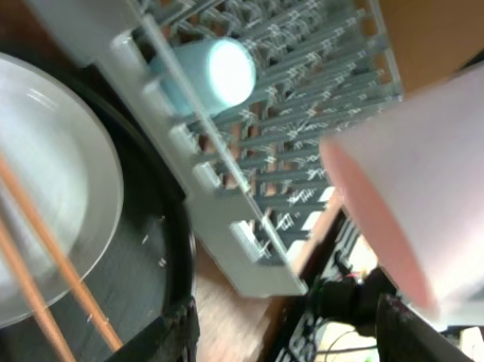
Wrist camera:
How far should you strafe to line up with the pale plate near (42,126)?
=> 7.7 inches left
I need the approach-axis distance from the fingertips to the pale plate near (42,126).
=> ~7.6 inches
